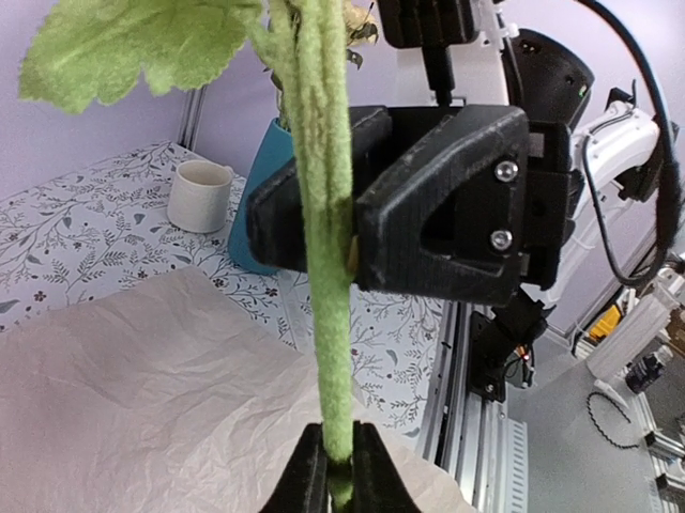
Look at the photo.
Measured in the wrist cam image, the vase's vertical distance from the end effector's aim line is 9 millimeters up.
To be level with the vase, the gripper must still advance 375 millimeters.
